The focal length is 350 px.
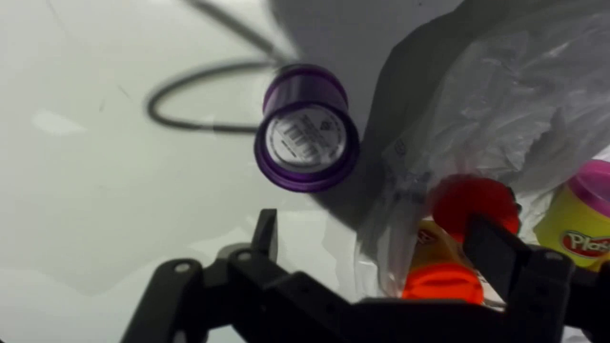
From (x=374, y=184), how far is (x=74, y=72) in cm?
19.1

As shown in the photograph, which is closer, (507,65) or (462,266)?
(507,65)

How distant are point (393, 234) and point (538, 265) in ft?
0.313

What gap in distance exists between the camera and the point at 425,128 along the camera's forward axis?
0.179m

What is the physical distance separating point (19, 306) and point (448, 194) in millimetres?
367

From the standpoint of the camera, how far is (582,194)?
20.8cm

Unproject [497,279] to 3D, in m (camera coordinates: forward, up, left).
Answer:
(0.132, -0.040, -0.072)

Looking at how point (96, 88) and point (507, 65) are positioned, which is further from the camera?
point (96, 88)

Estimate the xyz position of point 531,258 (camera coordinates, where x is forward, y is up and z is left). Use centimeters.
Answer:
(11.5, -2.8, -7.4)

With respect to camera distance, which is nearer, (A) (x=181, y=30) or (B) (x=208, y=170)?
(A) (x=181, y=30)

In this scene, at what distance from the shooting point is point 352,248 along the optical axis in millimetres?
275

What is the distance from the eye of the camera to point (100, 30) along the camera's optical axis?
0.180m

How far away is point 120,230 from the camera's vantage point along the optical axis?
0.260 metres

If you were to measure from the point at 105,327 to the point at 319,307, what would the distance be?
33.1cm

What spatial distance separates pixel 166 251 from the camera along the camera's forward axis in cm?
27.3

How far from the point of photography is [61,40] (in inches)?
7.20

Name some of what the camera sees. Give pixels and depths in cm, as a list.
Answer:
- orange-lidded tub [439,274]: 20.4 cm
- pink-lidded yellow tub [574,214]: 21.1 cm

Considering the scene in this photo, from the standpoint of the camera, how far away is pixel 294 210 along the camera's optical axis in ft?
0.822
